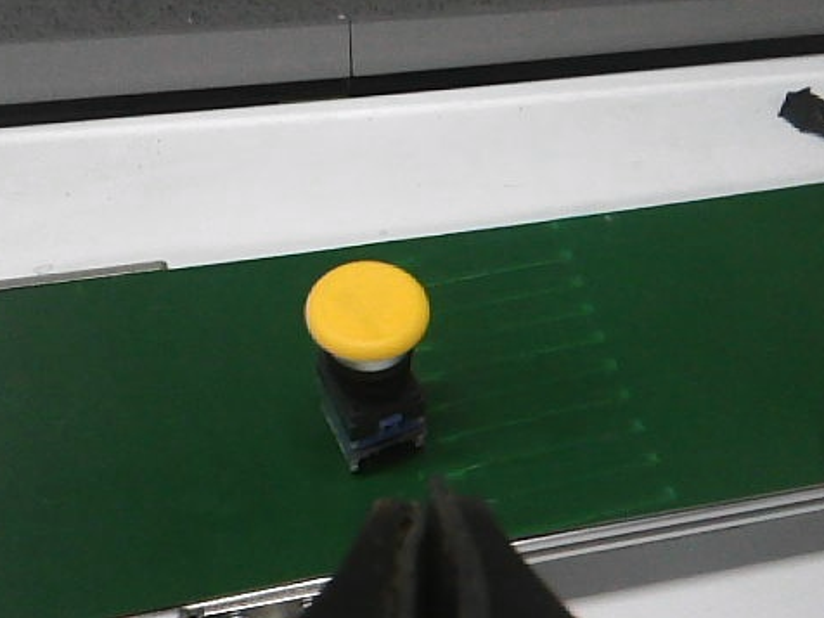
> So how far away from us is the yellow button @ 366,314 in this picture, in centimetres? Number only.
25.2
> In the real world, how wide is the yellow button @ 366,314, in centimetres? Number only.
3.6
